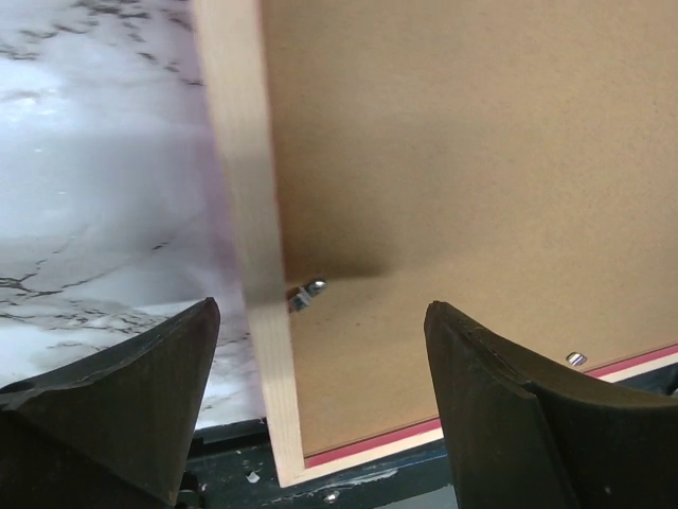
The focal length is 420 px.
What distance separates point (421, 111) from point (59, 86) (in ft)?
0.334

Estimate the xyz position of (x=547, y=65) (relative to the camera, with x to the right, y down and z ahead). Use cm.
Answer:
(6.9, -6.5, 13.7)

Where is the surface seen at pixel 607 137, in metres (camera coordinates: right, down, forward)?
(0.106, -0.049, 0.163)

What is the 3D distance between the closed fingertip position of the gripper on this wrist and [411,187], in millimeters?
55

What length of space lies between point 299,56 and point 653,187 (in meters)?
0.174

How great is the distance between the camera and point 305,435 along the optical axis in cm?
21.8

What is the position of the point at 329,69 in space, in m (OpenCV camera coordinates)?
(-0.003, -0.054, 0.117)

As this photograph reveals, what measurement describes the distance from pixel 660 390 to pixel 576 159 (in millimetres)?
313

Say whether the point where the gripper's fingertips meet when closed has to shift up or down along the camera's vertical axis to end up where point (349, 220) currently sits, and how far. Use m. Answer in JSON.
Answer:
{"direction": "up", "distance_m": 0.033}

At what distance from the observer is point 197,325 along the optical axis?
0.124 m

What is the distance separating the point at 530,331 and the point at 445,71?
15.7 centimetres

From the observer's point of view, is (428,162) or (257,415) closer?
(428,162)

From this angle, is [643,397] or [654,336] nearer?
[643,397]

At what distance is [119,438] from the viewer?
0.263 ft

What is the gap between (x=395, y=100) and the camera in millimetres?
129

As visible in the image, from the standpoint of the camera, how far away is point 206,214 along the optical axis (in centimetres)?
13.8

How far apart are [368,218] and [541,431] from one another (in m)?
0.098

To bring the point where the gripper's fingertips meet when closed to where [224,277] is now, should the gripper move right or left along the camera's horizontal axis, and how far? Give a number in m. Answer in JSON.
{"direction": "left", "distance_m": 0.038}

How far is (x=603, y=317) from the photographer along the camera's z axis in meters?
0.244

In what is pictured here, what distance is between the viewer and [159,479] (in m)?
0.098

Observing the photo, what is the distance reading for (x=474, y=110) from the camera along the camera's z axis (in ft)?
0.456

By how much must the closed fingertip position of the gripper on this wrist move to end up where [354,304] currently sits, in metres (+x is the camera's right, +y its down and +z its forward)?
(0.012, 0.000, 0.025)

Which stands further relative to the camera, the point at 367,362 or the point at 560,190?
the point at 367,362

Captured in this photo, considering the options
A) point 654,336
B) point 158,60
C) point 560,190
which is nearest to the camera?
point 158,60

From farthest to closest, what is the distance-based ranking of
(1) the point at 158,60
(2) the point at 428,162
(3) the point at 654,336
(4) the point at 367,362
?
(3) the point at 654,336 > (4) the point at 367,362 > (2) the point at 428,162 > (1) the point at 158,60

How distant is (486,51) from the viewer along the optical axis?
0.128 m

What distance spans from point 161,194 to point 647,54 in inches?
6.88
